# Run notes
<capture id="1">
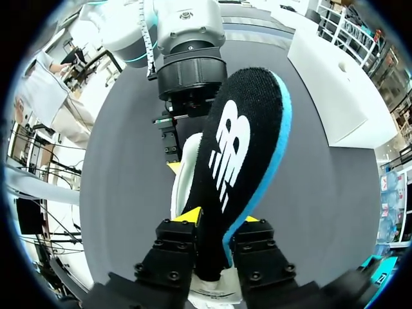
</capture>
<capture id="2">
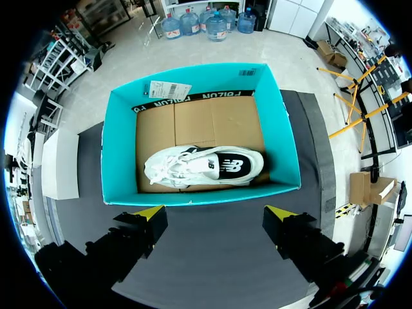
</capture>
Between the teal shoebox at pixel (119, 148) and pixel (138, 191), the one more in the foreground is the teal shoebox at pixel (119, 148).
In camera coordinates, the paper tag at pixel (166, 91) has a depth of 32 cm.
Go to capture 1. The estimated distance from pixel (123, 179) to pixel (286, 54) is 67 cm.
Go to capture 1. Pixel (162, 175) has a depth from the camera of 24 cm.
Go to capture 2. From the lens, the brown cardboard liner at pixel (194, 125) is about 38 cm away.
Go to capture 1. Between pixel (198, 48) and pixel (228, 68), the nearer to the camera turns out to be pixel (198, 48).
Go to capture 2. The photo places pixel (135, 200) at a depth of 23 cm.
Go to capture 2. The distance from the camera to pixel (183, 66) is 133 cm.
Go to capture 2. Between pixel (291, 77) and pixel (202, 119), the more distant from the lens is pixel (291, 77).
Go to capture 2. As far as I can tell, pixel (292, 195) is 35 cm from the camera.
